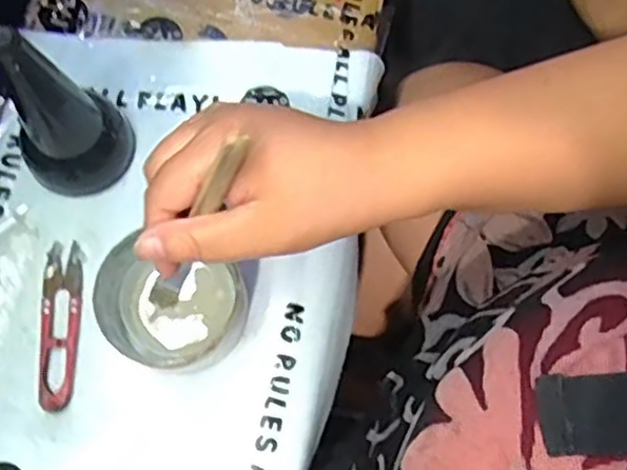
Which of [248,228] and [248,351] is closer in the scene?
[248,228]

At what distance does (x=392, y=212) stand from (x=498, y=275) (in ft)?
0.63

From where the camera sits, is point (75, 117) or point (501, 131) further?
point (75, 117)

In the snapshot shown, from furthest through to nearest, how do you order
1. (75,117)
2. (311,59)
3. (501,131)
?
(311,59) → (75,117) → (501,131)

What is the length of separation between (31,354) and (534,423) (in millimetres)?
307

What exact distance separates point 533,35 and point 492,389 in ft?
1.44

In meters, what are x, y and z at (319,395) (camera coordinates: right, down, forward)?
(0.004, 0.101, 0.449)

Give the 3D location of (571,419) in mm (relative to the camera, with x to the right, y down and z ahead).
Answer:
(100, 71, 271)

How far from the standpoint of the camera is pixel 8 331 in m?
0.44

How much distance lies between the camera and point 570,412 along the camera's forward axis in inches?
10.76

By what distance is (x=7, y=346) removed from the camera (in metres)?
0.44

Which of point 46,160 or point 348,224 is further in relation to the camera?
point 46,160

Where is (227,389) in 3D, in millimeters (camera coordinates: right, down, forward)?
(-53, 95, 441)

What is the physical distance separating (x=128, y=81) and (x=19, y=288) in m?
0.16

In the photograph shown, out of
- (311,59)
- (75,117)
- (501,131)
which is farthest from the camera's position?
(311,59)

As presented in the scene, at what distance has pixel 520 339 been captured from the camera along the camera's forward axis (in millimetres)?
325

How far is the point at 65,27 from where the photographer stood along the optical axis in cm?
50.7

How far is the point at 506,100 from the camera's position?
0.31m

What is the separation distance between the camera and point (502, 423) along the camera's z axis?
11.70 inches

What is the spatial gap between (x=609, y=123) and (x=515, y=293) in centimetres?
18.1

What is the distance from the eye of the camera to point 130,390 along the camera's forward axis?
1.451ft

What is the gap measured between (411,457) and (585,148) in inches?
6.38

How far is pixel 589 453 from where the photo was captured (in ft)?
0.87
